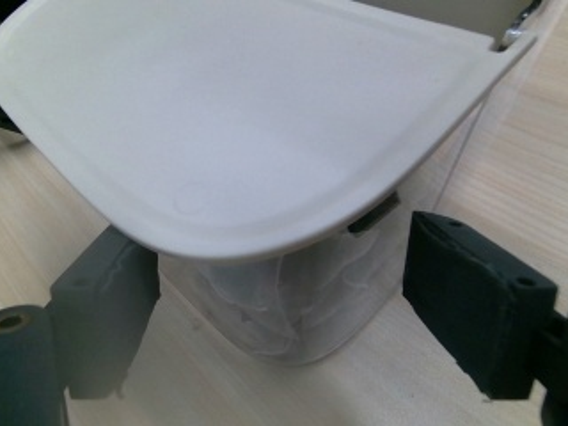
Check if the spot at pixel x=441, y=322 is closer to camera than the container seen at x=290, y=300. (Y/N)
Y
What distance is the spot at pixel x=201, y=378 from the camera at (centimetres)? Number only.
16.6
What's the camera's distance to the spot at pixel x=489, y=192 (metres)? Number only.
0.220
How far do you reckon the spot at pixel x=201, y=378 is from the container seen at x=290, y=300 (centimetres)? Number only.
8.0
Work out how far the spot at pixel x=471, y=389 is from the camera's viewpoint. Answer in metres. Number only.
0.160
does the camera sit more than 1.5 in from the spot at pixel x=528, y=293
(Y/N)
Y
